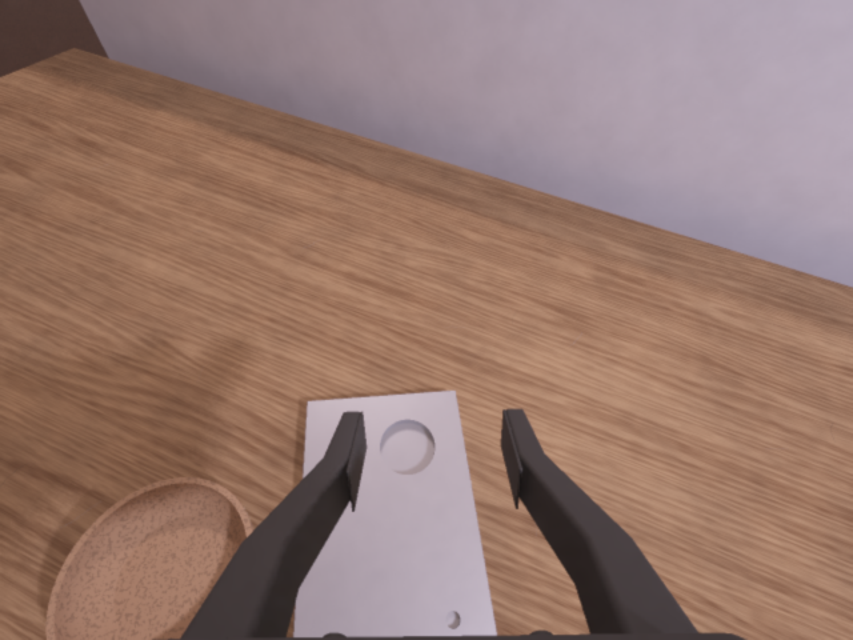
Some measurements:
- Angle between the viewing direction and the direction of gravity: 36 deg
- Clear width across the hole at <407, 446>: 1.8in
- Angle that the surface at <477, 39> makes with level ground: 90 deg
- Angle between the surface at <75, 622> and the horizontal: 66 deg
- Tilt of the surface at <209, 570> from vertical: 90 deg
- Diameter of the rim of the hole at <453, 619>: 0.4in
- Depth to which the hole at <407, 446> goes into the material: 0.3in
